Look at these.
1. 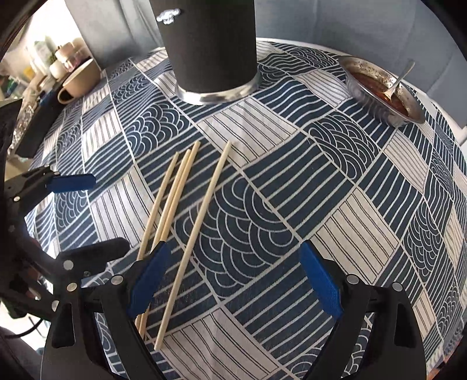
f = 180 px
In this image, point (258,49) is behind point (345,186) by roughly 108 mm.
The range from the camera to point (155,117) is 189 mm.
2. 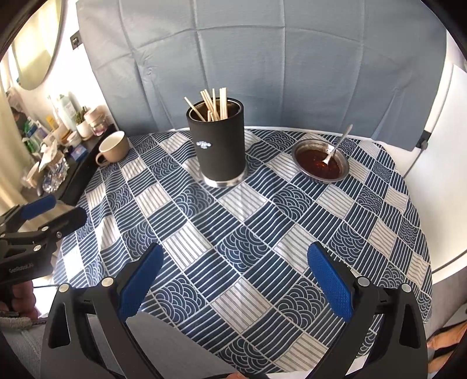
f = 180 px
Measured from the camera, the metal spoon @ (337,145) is 399 mm away.
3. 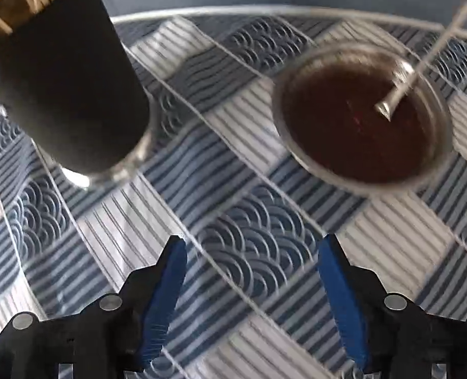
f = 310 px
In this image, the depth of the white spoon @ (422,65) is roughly 220 mm.
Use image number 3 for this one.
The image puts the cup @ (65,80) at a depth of 164 mm.
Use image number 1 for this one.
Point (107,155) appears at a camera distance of 176 mm.
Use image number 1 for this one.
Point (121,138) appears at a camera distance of 184 mm.
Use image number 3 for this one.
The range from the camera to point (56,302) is 225 mm.
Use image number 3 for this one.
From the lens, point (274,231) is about 231 mm away.
